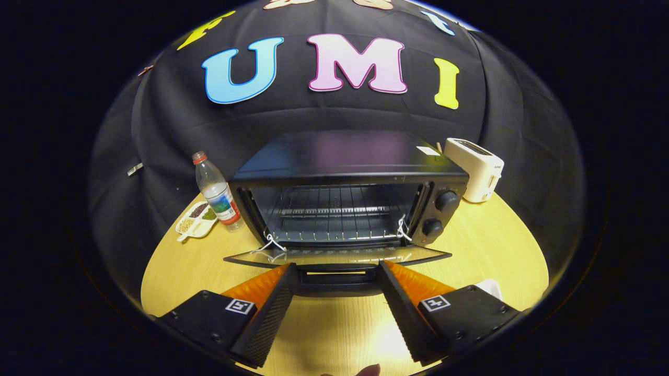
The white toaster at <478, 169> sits 36cm from the camera.
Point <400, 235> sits 28cm from the camera.
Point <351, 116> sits 54cm from the camera.
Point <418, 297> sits 8cm from the camera.
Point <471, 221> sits 33cm from the camera.
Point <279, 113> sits 50cm from the camera.
